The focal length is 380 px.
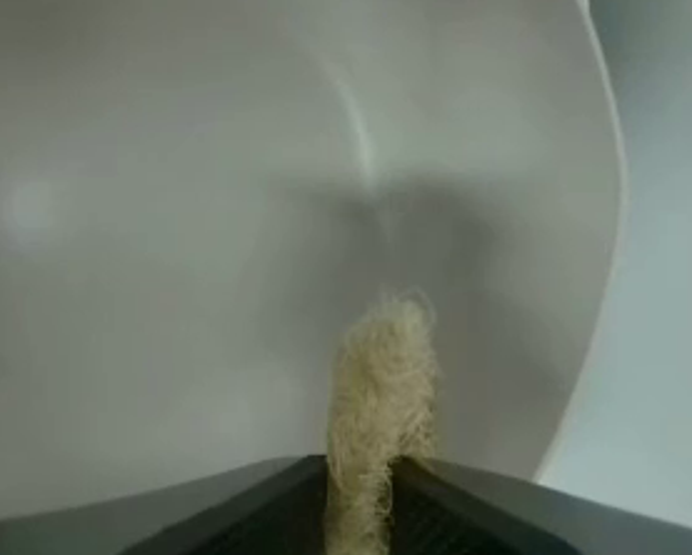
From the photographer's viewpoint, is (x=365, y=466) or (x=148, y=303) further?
(x=148, y=303)

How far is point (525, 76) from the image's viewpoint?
0.394 ft

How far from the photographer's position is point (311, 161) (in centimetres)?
16.0

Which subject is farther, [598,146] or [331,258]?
[331,258]

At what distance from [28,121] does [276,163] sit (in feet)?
0.341

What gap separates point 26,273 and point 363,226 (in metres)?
0.145

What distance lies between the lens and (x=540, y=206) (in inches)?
4.99

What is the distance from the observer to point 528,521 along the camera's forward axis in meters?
0.064

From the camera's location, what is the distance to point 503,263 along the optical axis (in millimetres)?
135

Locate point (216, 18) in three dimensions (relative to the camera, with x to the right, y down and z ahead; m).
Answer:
(-0.054, -0.104, 0.131)

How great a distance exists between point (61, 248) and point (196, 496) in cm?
11.5

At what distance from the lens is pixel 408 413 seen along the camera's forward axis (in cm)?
10.6

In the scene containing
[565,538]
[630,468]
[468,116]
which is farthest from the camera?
[630,468]

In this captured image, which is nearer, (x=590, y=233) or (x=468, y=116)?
(x=590, y=233)

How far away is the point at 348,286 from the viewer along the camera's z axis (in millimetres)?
170

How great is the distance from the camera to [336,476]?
104 millimetres

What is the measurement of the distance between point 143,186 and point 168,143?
0.020 metres

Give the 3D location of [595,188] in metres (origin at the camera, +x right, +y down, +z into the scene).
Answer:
(0.087, -0.031, 0.115)

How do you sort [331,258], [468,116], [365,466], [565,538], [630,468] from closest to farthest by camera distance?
[565,538]
[365,466]
[468,116]
[331,258]
[630,468]

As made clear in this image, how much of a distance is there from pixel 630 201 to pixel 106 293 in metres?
0.329

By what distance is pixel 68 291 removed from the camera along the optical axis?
13.6cm

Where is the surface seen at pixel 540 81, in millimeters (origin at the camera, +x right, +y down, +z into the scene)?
(70, -71, 117)

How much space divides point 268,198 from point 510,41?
0.115 m
